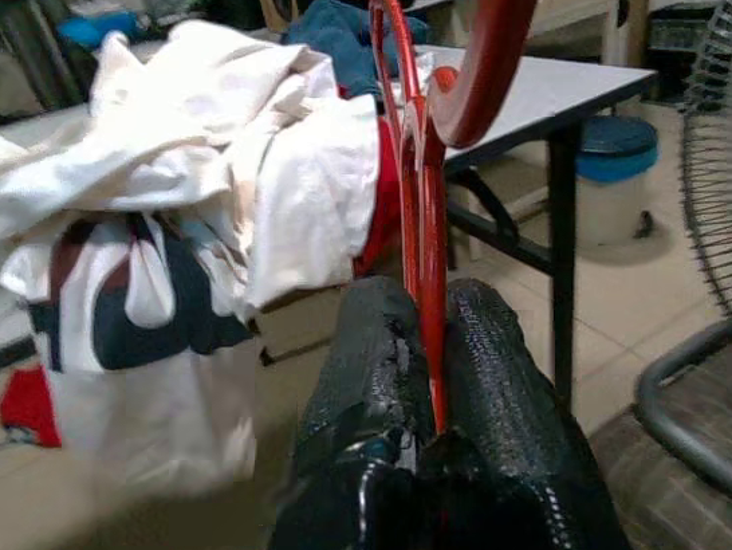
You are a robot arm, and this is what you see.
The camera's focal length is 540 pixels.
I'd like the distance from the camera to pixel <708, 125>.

approximately 40.7 cm

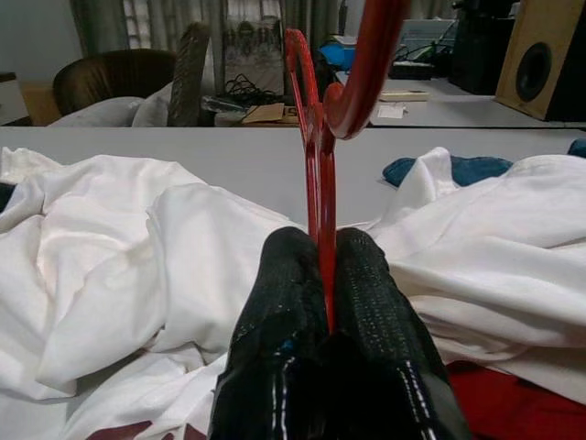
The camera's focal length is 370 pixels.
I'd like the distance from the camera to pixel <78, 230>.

approximately 32.8 cm

